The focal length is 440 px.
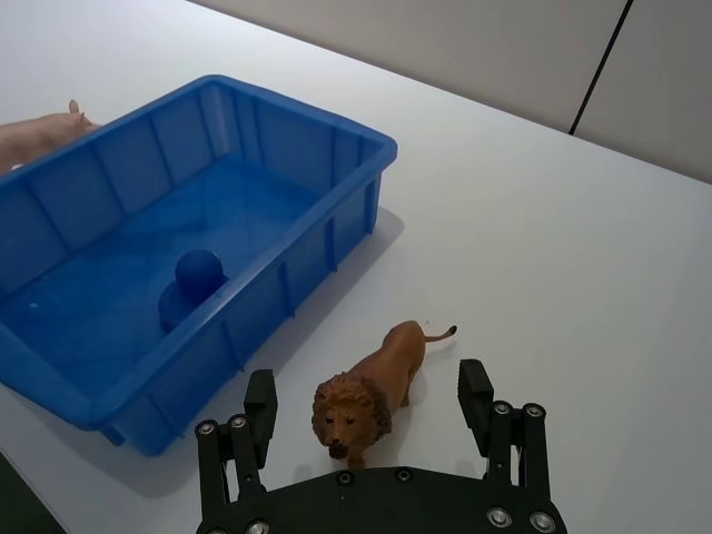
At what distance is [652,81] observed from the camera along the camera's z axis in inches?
15.30

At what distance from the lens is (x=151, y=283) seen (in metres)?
0.293

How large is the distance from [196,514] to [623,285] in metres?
0.309

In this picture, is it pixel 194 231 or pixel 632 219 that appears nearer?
pixel 194 231

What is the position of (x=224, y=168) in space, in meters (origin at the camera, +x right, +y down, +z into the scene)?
(-0.112, -0.086, 0.378)

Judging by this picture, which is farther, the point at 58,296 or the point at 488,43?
the point at 488,43

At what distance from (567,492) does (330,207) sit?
194 mm

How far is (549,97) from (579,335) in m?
0.280

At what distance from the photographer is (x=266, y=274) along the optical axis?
22.1 centimetres

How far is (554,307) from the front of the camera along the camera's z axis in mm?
298

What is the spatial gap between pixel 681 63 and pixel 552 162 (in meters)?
0.125

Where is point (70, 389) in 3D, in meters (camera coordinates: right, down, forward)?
(-0.113, 0.049, 0.172)

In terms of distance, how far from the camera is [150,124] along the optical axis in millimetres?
317

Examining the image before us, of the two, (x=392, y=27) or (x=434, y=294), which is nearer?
(x=434, y=294)

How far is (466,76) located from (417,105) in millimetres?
70

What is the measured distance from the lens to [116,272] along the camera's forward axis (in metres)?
0.297

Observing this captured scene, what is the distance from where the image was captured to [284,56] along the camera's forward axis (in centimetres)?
54.1

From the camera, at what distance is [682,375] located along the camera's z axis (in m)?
0.266

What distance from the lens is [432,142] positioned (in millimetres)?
427

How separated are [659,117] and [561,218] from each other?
0.154 metres

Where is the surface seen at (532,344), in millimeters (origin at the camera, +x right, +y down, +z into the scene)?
(113, 49, 277)

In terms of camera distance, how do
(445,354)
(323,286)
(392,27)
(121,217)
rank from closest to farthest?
(445,354), (323,286), (121,217), (392,27)

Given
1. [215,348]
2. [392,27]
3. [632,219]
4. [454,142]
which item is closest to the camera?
[215,348]
